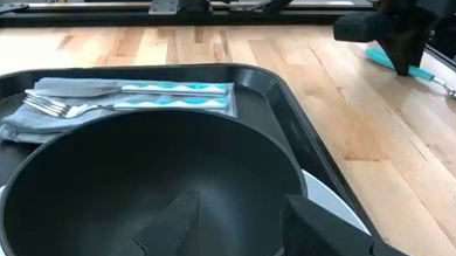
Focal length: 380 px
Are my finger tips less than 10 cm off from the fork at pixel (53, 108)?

no

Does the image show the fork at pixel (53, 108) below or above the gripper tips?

above

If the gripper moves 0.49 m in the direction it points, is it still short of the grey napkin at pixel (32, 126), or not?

no

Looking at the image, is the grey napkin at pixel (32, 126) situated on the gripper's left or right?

left

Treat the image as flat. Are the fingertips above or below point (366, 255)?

above

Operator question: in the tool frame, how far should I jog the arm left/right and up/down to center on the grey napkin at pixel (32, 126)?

left 17.9 cm; down 5.5 cm

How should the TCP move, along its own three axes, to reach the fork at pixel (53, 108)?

left 16.8 cm; down 4.4 cm; forward 27.4 cm

